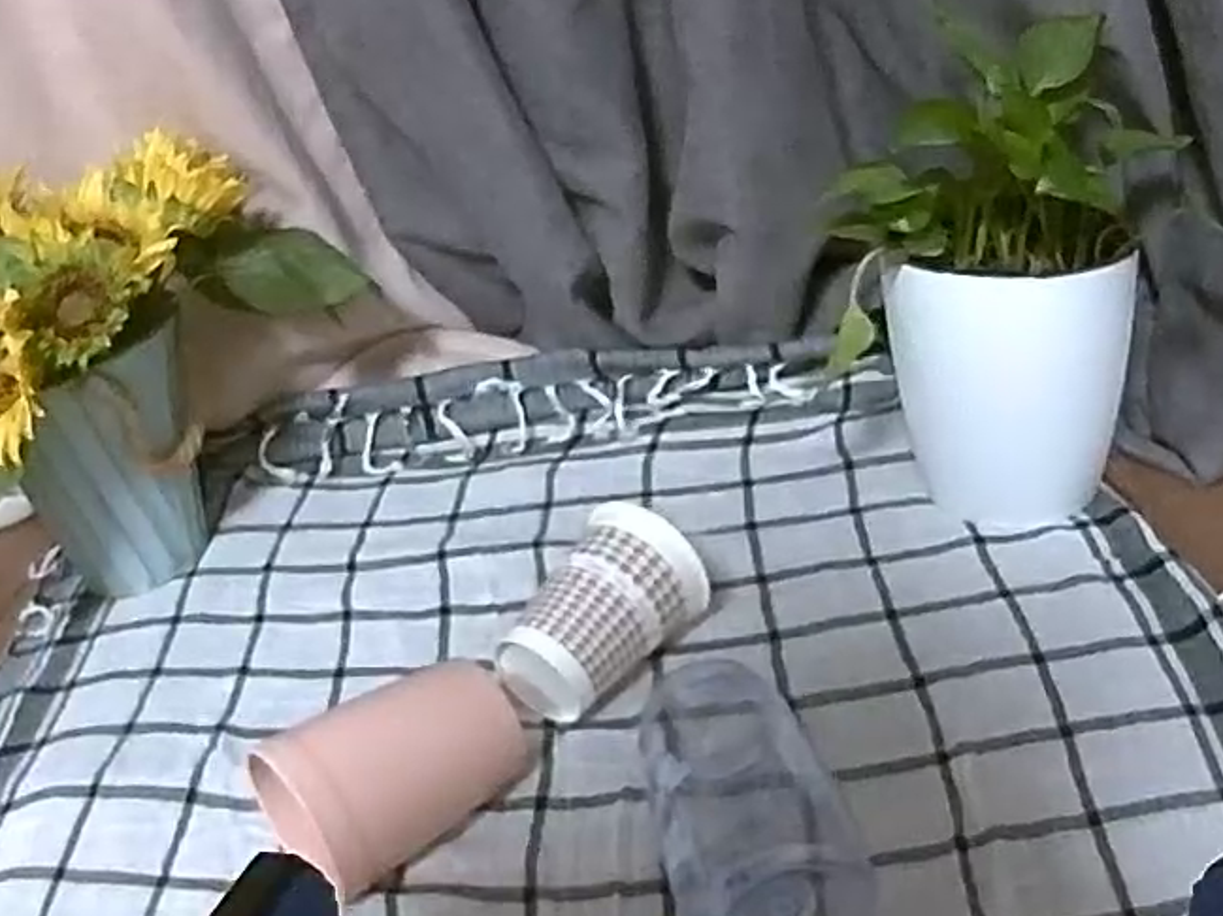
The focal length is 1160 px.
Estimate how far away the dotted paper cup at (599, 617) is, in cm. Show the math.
Actual span ≈ 6.2 cm
Endpoints: (558, 569), (646, 670)
Span in the image = √((646 − 558)² + (670 − 569)²) = 134 px
Depth = focal length × actual span / span in the image = 1160 × 6.2 / 134 = 53.7 cm
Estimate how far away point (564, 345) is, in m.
0.784
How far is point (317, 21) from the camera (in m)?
0.659
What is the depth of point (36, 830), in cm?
48.6
